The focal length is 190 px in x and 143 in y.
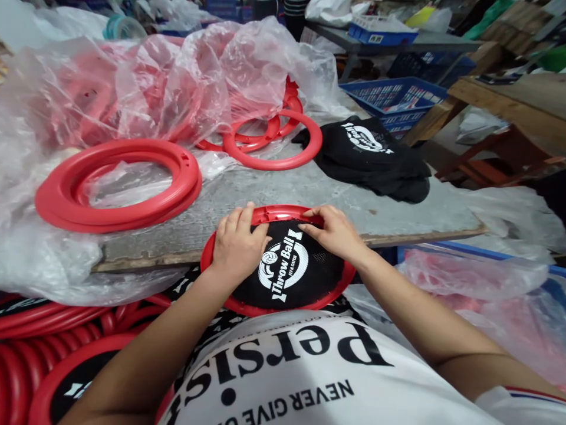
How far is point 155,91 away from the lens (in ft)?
1.450

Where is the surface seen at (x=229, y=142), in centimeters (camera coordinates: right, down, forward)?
(-15.7, -27.0, 52.5)

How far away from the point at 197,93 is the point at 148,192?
0.351 m

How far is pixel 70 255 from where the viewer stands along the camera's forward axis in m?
0.286

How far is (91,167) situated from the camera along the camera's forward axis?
1.235ft

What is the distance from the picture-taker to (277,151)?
56.3 centimetres

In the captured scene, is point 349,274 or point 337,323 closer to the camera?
point 337,323

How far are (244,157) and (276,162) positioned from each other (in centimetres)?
9.1

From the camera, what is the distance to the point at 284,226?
1.147 ft

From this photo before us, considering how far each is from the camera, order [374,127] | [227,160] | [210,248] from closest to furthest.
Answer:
1. [210,248]
2. [227,160]
3. [374,127]

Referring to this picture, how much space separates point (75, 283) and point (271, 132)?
650 mm

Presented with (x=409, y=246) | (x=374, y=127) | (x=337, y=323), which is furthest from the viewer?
(x=374, y=127)

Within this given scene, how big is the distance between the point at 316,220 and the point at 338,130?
0.374 meters

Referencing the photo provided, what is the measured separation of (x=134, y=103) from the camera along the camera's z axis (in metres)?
0.397

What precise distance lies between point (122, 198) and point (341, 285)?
0.538 m

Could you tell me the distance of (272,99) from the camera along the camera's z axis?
1.739 feet

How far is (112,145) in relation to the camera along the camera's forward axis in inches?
15.17

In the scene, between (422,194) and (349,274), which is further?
(422,194)

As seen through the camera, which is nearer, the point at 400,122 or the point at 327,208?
the point at 327,208

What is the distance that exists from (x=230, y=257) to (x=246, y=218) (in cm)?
8.2

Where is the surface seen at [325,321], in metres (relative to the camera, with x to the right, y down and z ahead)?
(0.049, 0.172, 0.230)

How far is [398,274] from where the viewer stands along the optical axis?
284 mm

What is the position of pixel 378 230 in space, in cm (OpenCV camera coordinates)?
(20.4, 5.3, 43.0)
